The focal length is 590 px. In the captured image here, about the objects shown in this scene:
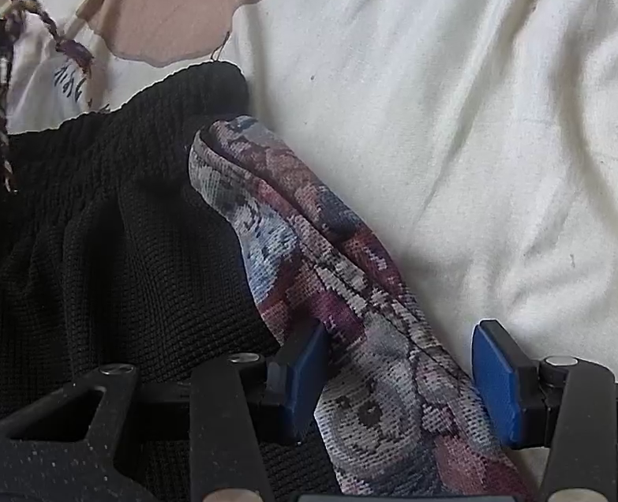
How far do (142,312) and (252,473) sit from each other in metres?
0.13

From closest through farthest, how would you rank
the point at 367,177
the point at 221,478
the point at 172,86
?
the point at 221,478, the point at 367,177, the point at 172,86

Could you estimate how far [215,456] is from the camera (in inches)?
2.76

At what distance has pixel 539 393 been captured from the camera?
92 mm

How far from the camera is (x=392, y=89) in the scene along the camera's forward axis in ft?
0.65

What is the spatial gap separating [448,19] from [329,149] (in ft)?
0.21

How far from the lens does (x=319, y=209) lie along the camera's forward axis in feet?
0.55

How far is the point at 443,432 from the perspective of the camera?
0.14m

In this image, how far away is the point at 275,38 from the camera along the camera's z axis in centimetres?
23.3

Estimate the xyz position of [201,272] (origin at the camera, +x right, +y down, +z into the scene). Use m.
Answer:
(-0.034, 0.007, 0.186)

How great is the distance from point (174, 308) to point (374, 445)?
0.249ft

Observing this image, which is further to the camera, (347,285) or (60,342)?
(60,342)

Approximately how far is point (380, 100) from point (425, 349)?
0.09 m

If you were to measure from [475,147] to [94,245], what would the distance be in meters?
0.14

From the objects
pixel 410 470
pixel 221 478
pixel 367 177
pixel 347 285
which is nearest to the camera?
pixel 221 478

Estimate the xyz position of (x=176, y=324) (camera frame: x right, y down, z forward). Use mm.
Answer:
(-42, 23, 181)

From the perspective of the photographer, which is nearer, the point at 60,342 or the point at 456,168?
the point at 456,168

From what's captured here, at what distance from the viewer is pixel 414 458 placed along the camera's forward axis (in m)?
0.14

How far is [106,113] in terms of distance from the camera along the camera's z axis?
0.25 metres

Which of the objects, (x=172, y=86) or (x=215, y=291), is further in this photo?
(x=172, y=86)

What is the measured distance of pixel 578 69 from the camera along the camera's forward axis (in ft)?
0.53

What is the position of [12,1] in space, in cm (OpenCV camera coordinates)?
(-25.2, -19.2, 40.5)

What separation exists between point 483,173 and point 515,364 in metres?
0.08
